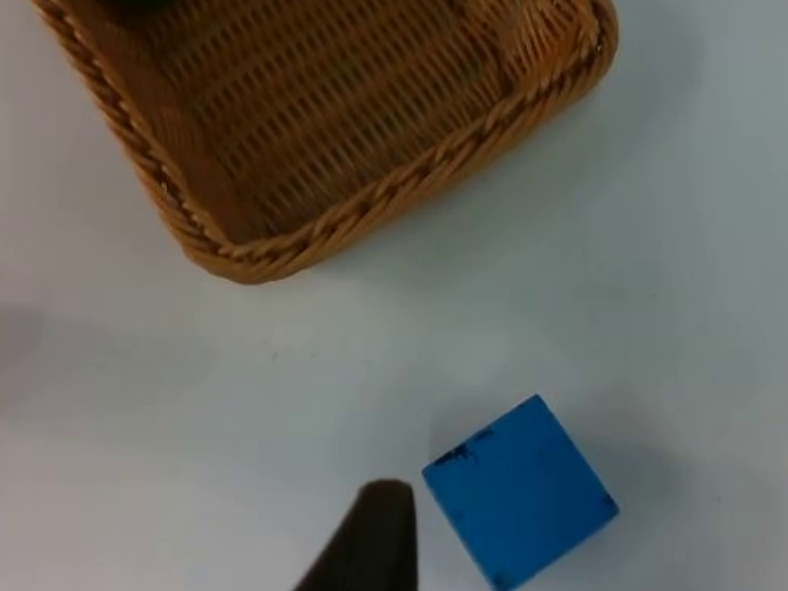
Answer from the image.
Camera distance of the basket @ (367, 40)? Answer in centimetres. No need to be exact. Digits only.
43

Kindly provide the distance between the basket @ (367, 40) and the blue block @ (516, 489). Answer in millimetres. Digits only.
219

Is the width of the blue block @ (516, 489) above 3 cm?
yes

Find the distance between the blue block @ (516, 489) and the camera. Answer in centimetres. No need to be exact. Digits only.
33

